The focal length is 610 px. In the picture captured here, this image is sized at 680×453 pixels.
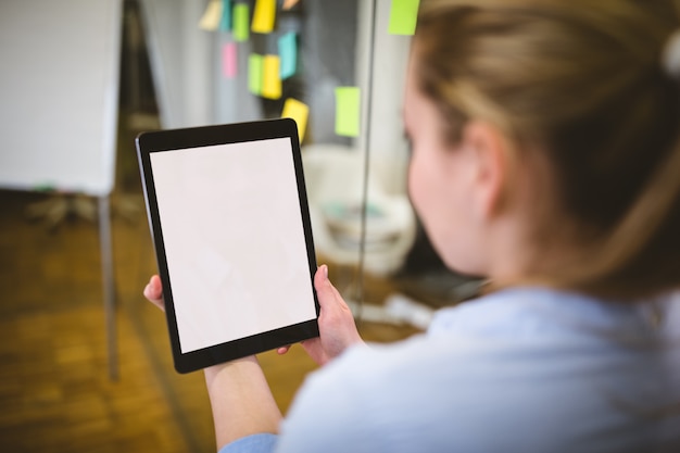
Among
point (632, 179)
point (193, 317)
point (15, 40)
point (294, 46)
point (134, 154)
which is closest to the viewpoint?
point (632, 179)

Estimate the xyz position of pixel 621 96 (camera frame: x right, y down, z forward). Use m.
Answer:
(0.20, -0.09, 0.43)

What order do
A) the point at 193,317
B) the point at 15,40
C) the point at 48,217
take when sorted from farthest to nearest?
the point at 48,217 → the point at 15,40 → the point at 193,317

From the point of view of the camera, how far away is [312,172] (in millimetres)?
2037

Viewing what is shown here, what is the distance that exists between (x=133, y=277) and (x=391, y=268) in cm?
118

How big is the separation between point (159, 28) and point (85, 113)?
1.53ft

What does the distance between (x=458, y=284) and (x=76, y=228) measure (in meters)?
2.26

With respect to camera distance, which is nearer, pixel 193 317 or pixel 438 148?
pixel 438 148

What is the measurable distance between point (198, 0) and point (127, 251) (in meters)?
1.39

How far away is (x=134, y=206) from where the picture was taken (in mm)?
2877

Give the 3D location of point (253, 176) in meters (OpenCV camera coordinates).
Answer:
(-0.11, -0.06, 0.78)

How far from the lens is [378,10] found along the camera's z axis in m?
1.14

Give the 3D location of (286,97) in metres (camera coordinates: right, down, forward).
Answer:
(-0.13, -0.32, 1.50)

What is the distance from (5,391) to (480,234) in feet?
6.64

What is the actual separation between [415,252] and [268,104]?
152 cm

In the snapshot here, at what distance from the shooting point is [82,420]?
1.94 metres

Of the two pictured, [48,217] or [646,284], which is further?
[48,217]

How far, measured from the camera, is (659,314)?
0.54m

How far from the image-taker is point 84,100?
6.73 feet

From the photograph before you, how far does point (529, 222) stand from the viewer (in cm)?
48

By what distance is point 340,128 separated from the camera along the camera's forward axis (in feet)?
4.74

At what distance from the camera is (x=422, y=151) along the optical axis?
0.53m

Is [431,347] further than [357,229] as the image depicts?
No
